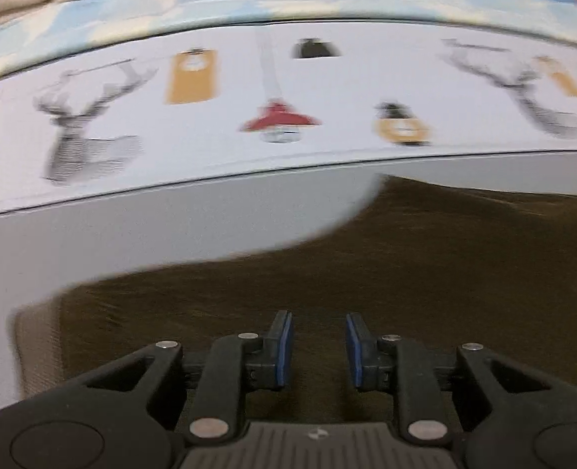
Input: Is the spot at pixel column 533, row 139 nearer the camera than the spot at pixel column 247, row 46, or is it the reverse?
Output: spot at pixel column 533, row 139
Input: Can you see whether the spot at pixel column 421, row 139 or the dark olive-brown pants @ column 481, row 272 is farther from the camera?
Output: spot at pixel column 421, row 139
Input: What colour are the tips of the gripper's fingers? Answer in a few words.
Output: Blue.
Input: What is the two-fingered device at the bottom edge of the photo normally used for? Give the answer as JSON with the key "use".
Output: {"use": "gripping and picking up objects"}
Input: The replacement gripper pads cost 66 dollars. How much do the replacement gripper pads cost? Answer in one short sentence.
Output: The replacement gripper pads cost 66 dollars.
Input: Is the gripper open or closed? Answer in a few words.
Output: It is open.
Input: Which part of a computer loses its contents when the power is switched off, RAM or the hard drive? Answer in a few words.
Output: The RAM.
